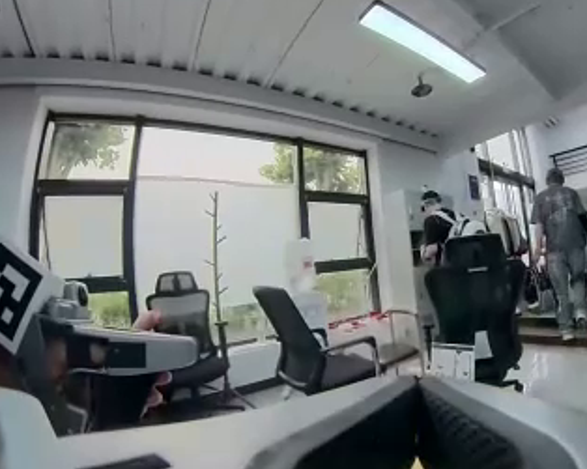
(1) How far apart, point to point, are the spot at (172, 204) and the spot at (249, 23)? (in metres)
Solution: 1.78 m
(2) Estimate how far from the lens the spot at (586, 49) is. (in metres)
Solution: 1.41 m
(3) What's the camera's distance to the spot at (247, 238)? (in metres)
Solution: 3.17 m
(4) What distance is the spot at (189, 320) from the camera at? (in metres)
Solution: 2.50 m
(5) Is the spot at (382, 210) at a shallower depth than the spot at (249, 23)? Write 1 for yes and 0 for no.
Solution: 0
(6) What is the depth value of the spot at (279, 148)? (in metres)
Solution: 3.43 m
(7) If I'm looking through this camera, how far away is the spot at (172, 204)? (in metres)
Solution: 2.97 m
